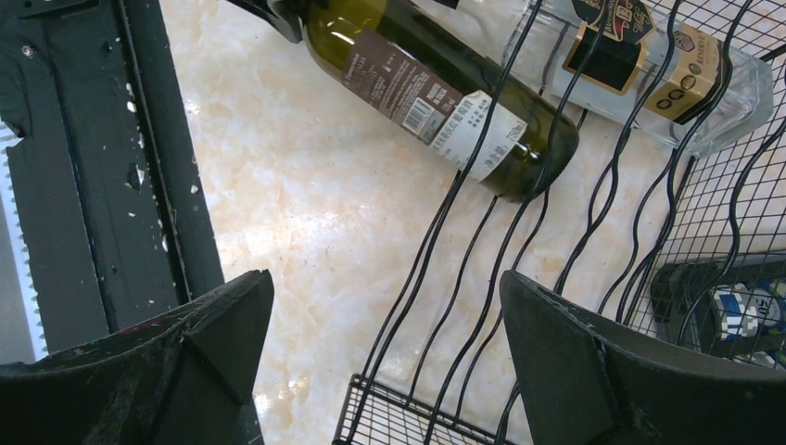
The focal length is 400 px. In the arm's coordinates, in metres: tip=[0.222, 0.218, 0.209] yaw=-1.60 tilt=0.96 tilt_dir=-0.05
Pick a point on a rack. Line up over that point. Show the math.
Rack: at (718, 238)
Where the gripper would land: (381, 269)
Gap right in the image: about 0.291 m
Gap up in the image: about 0.028 m
Image right, in the arm's axes = (cos(yaw), sin(yaw)) = (cos(-1.60), sin(-1.60)) = (-0.029, -1.000)
Image up, in the arm's axes = (-sin(yaw), cos(yaw)) = (1.000, -0.029)
Move = gap right * image right + gap up * image up = 0.291 * (-0.029, -1.000) + 0.028 * (1.000, -0.029) = (0.020, -0.292) m
Target = tip + move = (0.222, 0.218) + (0.020, -0.292) = (0.242, -0.074) m
Length of the move = sqrt(0.020^2 + (-0.292)^2) = 0.293 m
Lined up before the move (within 0.02 m)? 0.293 >= 0.02, so no
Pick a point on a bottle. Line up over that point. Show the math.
Bottle: at (377, 44)
Where the gripper would land: (381, 269)
Gap right in the image: about -0.004 m
Gap up in the image: about 0.149 m
Image right, in the arm's axes = (cos(yaw), sin(yaw)) = (cos(-1.60), sin(-1.60)) = (-0.029, -1.000)
Image up, in the arm's axes = (-sin(yaw), cos(yaw)) = (1.000, -0.029)
Move = gap right * image right + gap up * image up = -0.004 * (-0.029, -1.000) + 0.149 * (1.000, -0.029) = (0.149, 0.000) m
Target = tip + move = (0.222, 0.218) + (0.149, 0.000) = (0.371, 0.218) m
Length of the move = sqrt(0.149^2 + 0.000^2) = 0.149 m
Lined up before the move (within 0.02 m)? 0.149 >= 0.02, so no
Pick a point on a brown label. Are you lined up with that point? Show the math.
Brown label: at (391, 81)
Where the gripper would land: (381, 269)
Gap right in the image: about 0.005 m
Gap up in the image: about 0.127 m
Image right, in the arm's axes = (cos(yaw), sin(yaw)) = (cos(-1.60), sin(-1.60)) = (-0.029, -1.000)
Image up, in the arm's axes = (-sin(yaw), cos(yaw)) = (1.000, -0.029)
Move = gap right * image right + gap up * image up = 0.005 * (-0.029, -1.000) + 0.127 * (1.000, -0.029) = (0.127, -0.009) m
Target = tip + move = (0.222, 0.218) + (0.127, -0.009) = (0.349, 0.209) m
Length of the move = sqrt(0.127^2 + (-0.009)^2) = 0.127 m
Lined up (within 0.02 m)? 0.127 >= 0.02, so no
